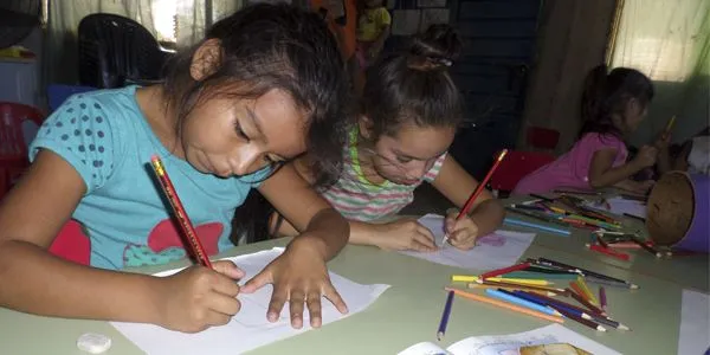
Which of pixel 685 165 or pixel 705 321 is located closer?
pixel 705 321

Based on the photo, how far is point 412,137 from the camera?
104 centimetres

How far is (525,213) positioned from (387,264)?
1.92ft

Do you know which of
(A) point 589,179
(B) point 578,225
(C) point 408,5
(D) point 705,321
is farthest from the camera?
(C) point 408,5

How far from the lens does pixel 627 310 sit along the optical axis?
2.41 ft

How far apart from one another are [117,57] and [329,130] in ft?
5.60

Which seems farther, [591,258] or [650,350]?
[591,258]

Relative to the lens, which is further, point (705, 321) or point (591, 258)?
point (591, 258)

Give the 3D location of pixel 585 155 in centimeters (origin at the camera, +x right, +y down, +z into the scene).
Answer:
(93, -9, 209)

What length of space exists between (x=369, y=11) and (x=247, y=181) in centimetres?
308

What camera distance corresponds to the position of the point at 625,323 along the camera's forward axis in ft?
2.26

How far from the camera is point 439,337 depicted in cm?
58

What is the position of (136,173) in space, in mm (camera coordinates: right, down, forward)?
(-337, -6, 797)

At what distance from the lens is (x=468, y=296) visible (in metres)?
0.70

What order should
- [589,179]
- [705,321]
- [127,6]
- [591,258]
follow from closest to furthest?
[705,321], [591,258], [589,179], [127,6]

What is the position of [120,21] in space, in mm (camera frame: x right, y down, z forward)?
(-997, -661, 2195)

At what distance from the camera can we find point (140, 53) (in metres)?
2.17

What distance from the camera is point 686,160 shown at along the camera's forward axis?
2.56m

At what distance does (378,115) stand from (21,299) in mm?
718

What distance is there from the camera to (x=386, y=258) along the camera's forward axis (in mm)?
850

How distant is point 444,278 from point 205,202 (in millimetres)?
433

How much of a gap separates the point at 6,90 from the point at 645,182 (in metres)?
2.84

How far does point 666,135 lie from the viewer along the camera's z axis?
88.2 inches
